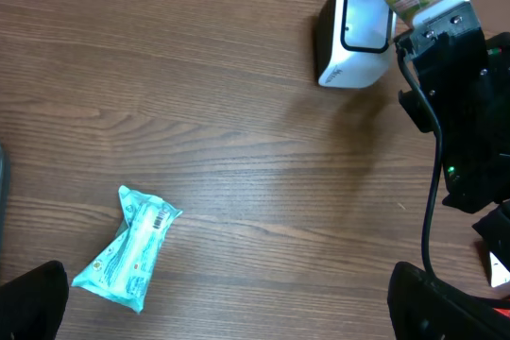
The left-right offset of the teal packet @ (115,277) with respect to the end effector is 118 mm left.
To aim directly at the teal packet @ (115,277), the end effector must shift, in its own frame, down.
